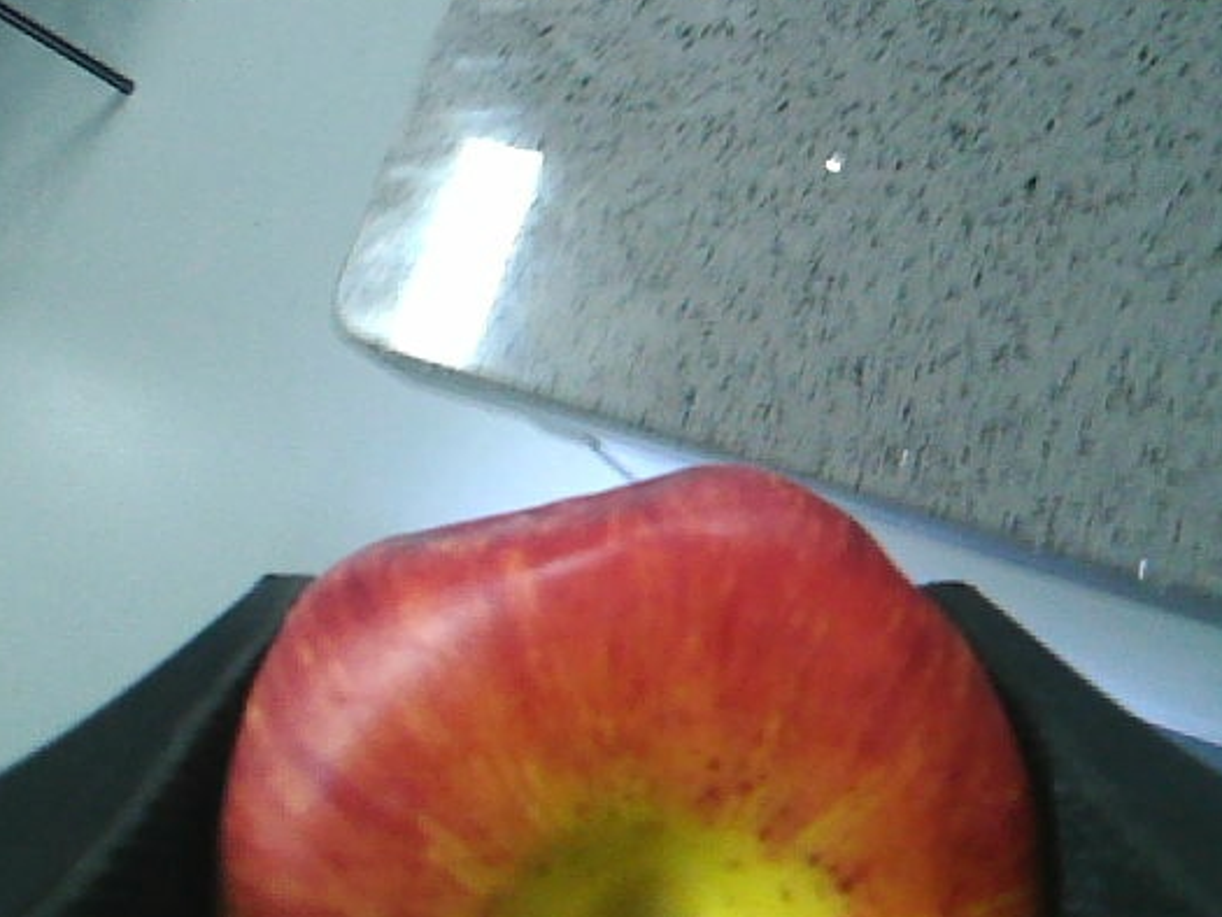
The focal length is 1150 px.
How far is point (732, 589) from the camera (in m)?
0.085
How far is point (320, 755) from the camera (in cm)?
8.1
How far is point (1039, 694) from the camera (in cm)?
9.3
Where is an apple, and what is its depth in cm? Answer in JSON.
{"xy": [650, 724], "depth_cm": 8.2}
